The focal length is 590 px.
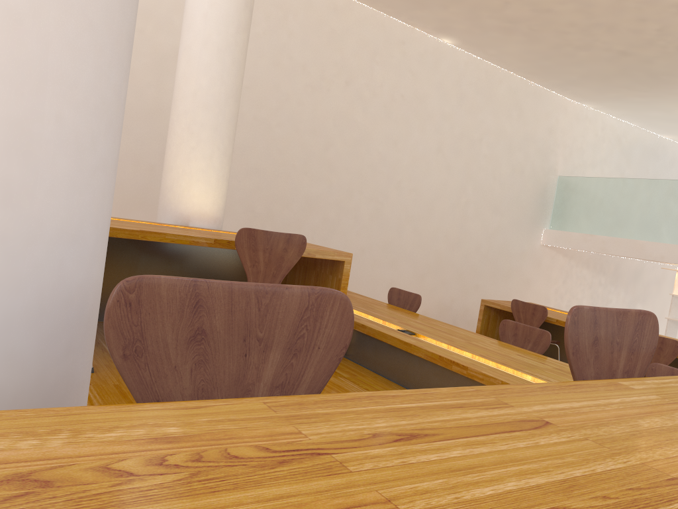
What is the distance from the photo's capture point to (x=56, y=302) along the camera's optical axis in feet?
2.80

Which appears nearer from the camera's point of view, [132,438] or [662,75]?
[132,438]

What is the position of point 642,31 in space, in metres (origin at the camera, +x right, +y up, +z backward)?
(2.97, 2.18, -5.74)

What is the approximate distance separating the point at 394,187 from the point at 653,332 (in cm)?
533

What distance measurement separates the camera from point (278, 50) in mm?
5719

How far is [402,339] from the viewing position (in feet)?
9.98

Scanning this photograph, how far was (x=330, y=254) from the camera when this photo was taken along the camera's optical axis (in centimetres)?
334

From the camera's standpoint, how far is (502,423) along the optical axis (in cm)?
67

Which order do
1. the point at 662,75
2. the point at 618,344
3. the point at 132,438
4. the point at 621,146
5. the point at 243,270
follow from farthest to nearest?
1. the point at 621,146
2. the point at 662,75
3. the point at 243,270
4. the point at 618,344
5. the point at 132,438

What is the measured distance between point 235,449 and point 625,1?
19.6 feet

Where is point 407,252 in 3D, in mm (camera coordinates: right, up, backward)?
(815, 20, -6980)

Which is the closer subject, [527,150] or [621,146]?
[527,150]

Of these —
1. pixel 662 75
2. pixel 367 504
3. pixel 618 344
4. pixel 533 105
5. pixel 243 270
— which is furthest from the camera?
pixel 533 105

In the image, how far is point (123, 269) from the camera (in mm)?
3426

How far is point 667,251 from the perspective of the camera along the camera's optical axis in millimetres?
6871

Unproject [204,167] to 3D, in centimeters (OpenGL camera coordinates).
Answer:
(-84, 54, -367)

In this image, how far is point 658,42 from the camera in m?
5.91

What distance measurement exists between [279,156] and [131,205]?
1523 millimetres

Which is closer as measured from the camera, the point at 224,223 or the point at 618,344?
the point at 618,344

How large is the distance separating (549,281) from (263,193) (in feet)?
15.7

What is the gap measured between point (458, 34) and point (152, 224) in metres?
4.67

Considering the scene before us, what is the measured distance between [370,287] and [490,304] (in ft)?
5.13

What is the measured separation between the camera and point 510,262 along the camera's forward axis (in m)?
8.02
